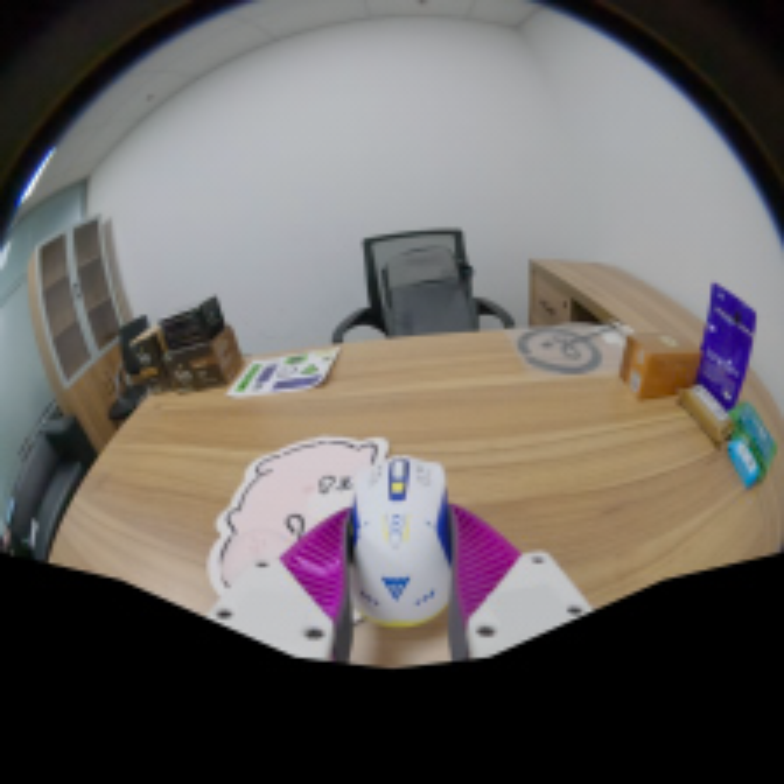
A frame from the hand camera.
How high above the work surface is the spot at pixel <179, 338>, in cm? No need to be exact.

Measured up from the work surface, the spot at pixel <179, 338> is at 12 cm.

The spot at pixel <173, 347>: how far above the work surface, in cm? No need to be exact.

Measured up from the work surface, the spot at pixel <173, 347> is at 10 cm.

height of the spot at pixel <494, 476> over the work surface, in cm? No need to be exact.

Relative to the work surface, the height of the spot at pixel <494, 476> is 0 cm.

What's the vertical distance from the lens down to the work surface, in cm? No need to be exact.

The camera is 24 cm above the work surface.

